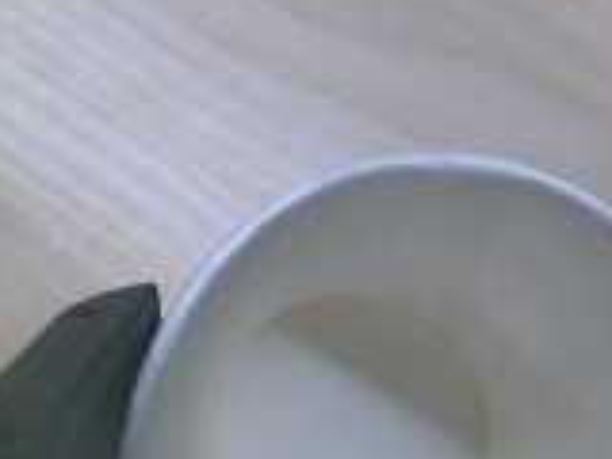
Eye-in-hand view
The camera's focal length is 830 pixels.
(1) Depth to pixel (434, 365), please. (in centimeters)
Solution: 16.0cm
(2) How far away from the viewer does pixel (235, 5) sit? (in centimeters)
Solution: 18.5cm
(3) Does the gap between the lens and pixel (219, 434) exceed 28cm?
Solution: No
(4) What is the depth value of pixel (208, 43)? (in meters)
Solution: 0.182m
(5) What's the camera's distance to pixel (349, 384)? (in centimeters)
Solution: 16.2cm
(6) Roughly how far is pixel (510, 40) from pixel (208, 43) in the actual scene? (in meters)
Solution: 0.066m
